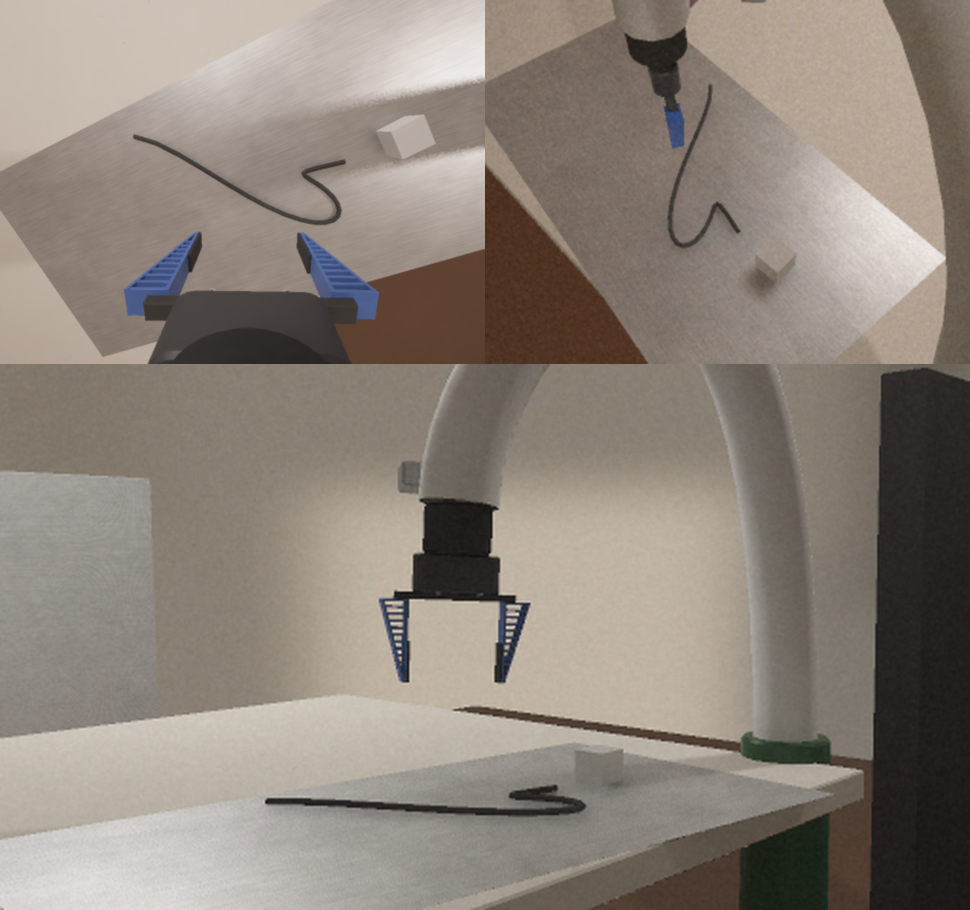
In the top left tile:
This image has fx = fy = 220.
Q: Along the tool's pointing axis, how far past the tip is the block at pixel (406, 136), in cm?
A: 6.8
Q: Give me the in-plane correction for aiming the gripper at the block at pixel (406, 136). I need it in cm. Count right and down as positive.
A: +15.5, -7.8
